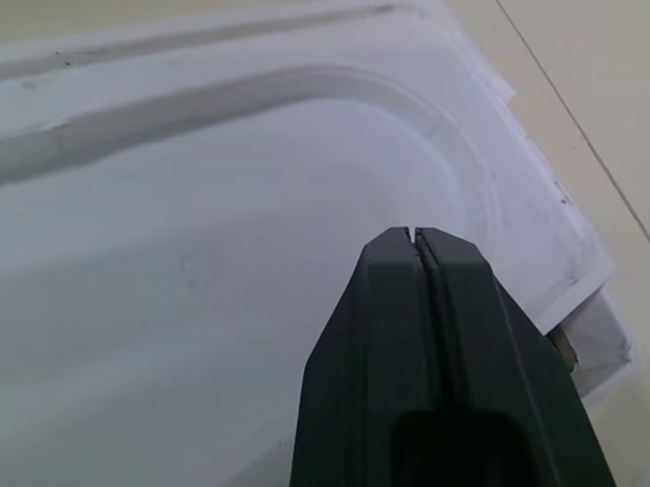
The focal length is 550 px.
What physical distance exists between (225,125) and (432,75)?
6.2cm

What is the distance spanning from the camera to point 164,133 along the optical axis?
0.363 feet

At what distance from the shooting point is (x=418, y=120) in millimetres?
138

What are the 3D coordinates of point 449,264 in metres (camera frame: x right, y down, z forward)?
(0.017, 0.003, 0.075)

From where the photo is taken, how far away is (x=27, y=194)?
0.100 m

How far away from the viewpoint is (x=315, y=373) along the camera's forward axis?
6.7 centimetres

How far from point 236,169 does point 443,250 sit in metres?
0.051

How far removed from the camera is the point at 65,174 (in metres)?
0.102

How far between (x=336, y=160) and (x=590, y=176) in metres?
0.121

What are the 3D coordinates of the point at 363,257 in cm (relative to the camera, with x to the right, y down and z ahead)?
(0.6, 0.2, 8.0)

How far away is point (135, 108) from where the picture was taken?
0.109 m

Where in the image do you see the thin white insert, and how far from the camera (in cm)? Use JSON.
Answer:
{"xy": [204, 264], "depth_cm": 10.2}

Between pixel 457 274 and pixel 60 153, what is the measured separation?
0.076m

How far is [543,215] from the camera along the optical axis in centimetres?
13.6

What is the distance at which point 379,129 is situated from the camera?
5.27 inches

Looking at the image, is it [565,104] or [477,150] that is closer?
[477,150]

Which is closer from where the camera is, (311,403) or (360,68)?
(311,403)

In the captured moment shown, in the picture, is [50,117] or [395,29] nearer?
[50,117]
